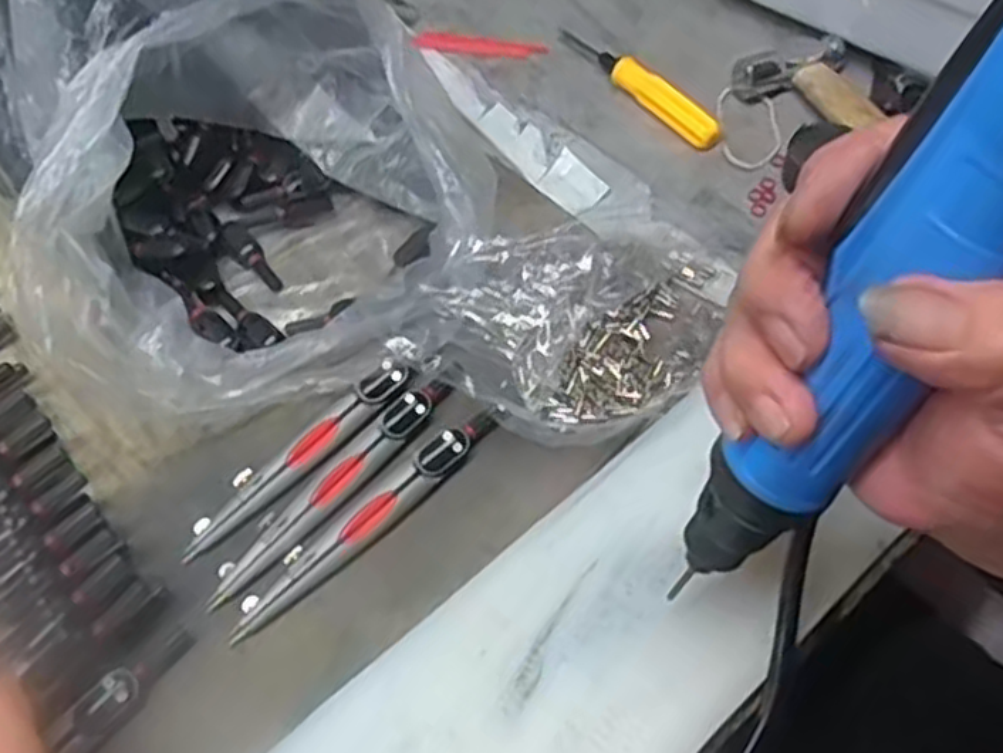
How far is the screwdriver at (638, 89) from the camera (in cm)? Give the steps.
Edges: (561, 29), (712, 148)
Physical size across the view ~ 10.2 cm
Apparent size = sqrt((712 - 561)**2 + (148 - 29)**2) = 192 px
Focal length ~ 940 px
Depth = focal length * physical size / apparent size = 940 * 10.2 / 192 = 49.9 cm
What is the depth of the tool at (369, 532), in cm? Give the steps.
Edges: (230, 642), (490, 415)
Physical size across the view ~ 12.9 cm
Apparent size = sqrt((490 - 230)**2 + (642 - 415)**2) = 345 px
Depth = focal length * physical size / apparent size = 940 * 12.9 / 345 = 35.1 cm
